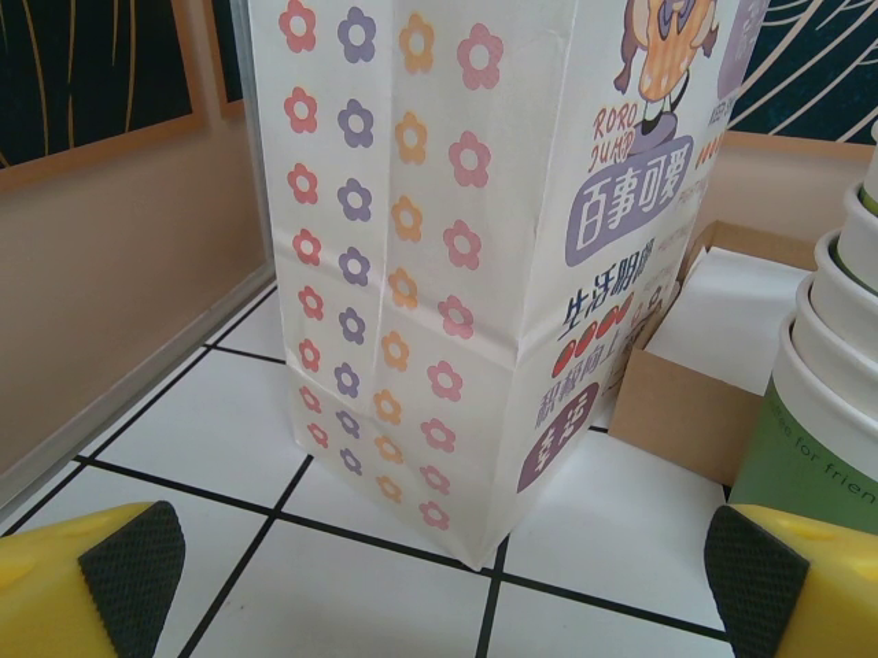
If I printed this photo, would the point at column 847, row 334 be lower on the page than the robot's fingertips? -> Nope.
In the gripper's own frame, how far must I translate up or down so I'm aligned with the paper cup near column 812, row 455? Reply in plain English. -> For the arm to point straight at the paper cup near column 812, row 455, its up/down shift in the tool frame is 32 mm down.
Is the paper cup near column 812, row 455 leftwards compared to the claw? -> nope
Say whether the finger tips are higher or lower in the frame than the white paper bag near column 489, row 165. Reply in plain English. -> The finger tips are lower in the frame.
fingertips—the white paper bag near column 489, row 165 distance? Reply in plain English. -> The fingertips are 87 mm from the white paper bag.
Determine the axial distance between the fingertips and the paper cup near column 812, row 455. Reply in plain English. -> About 59 mm along the axis.
